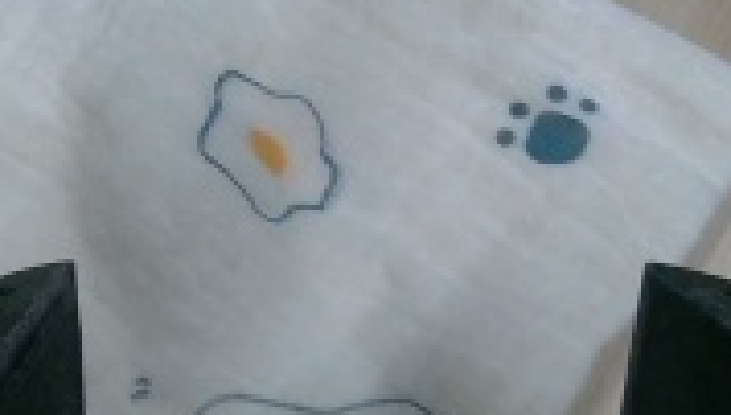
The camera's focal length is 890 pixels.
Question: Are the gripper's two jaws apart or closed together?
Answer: The two jaws are apart, with a wide gap between them.

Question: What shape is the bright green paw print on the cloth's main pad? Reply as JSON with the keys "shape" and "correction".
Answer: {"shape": "rounded", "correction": "The paw print is dark blue-teal, not bright green."}

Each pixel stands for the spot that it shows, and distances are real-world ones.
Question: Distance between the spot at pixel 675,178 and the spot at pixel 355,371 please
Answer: 0.07 meters.

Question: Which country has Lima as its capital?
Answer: Peru

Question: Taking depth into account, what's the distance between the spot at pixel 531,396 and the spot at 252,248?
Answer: 0.05 meters.

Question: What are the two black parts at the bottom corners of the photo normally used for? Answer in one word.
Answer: Gripping

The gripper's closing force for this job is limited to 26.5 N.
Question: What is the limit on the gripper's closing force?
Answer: 26.5 N

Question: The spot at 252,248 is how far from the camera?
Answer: 0.15 meters.

